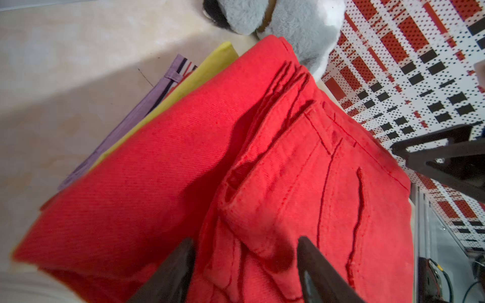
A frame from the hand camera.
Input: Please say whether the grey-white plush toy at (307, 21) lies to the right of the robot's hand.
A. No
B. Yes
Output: B
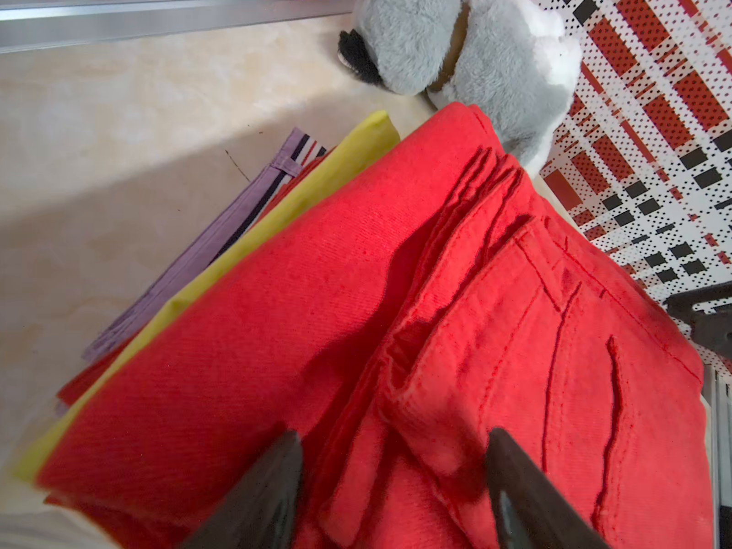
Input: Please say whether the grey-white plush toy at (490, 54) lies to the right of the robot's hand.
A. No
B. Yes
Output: B
